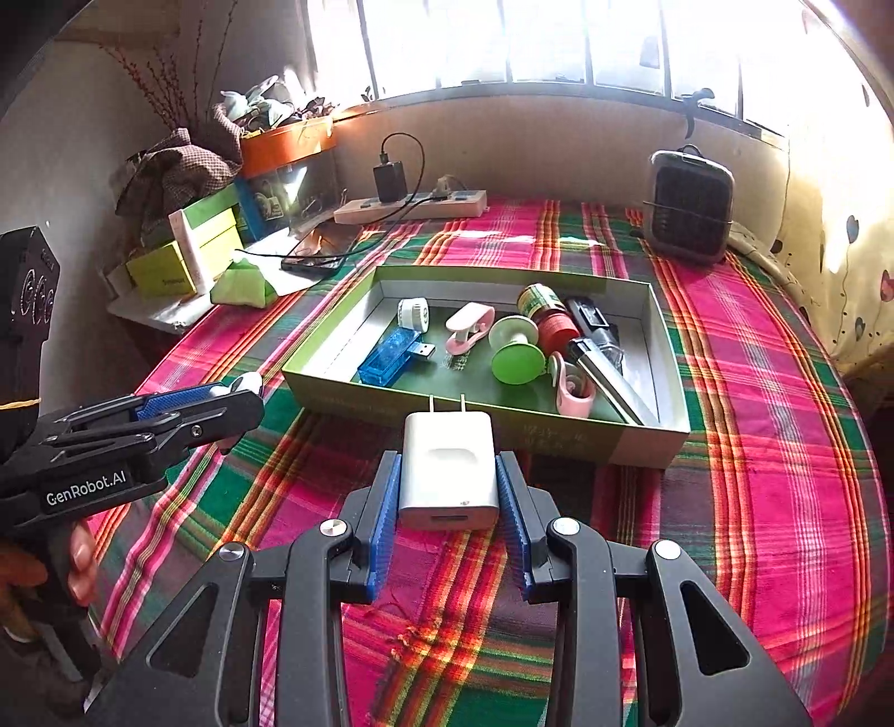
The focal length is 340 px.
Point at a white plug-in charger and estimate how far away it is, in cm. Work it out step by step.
Pixel: (448, 467)
Opposite edges: (402, 461), (495, 467)
Size in the image = √((495 - 402)² + (467 - 461)²) = 93 px
Physical size ≈ 3.0 cm
Distance from the camera = focal length × physical size / size in the image = 340 × 3.0 / 93 = 11.0 cm
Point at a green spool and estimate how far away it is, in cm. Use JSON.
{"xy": [517, 350], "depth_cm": 19.8}
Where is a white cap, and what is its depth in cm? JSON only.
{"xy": [412, 314], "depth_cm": 25.1}
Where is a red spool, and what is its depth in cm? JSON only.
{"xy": [554, 327], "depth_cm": 21.1}
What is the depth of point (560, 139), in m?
0.457
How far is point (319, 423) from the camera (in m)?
0.217
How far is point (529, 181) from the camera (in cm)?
52.8
